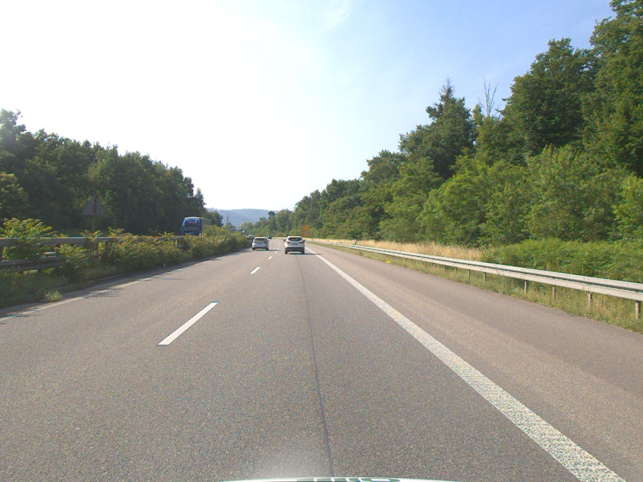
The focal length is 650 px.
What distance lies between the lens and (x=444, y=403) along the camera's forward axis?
6256 millimetres

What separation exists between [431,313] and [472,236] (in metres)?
38.1

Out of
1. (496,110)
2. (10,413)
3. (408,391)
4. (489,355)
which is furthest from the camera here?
(496,110)

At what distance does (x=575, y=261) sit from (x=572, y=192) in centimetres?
1571

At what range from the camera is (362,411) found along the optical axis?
5906 mm

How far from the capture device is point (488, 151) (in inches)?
2572

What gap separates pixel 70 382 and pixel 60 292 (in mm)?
10965

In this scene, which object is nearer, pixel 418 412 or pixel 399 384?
pixel 418 412

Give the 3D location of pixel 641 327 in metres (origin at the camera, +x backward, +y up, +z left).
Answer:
(-11.35, -1.42, -5.57)

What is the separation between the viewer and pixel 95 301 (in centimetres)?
1511

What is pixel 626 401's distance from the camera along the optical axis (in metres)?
6.40

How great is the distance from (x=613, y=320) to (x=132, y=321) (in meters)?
9.09

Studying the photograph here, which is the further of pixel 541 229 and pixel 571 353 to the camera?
pixel 541 229

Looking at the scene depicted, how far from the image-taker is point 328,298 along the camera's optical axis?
54.7ft

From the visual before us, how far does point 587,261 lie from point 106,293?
1280 centimetres

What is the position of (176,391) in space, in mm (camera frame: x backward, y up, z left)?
(-6558, -1454, 1472)

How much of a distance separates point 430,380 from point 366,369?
0.90m

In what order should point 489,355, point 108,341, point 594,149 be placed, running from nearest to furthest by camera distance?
point 489,355
point 108,341
point 594,149

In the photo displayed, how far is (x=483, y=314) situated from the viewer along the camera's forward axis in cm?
1365

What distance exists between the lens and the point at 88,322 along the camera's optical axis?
1141 centimetres

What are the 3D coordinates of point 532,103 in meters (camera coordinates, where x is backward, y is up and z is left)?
(-58.88, 11.86, -19.07)

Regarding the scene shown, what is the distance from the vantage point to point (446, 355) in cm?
867

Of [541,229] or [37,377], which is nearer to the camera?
[37,377]
